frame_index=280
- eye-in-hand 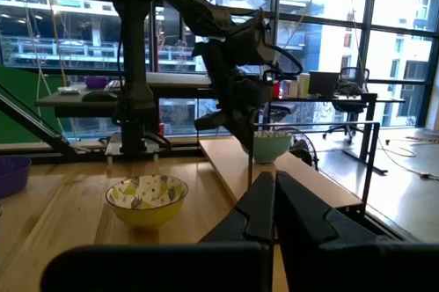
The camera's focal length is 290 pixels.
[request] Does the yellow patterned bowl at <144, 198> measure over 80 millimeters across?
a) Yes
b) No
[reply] a)
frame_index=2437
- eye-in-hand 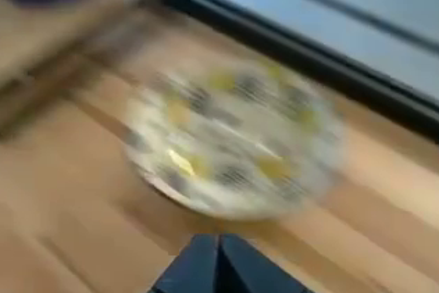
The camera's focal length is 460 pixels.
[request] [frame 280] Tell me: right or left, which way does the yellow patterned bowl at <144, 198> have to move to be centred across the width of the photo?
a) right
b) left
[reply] a)
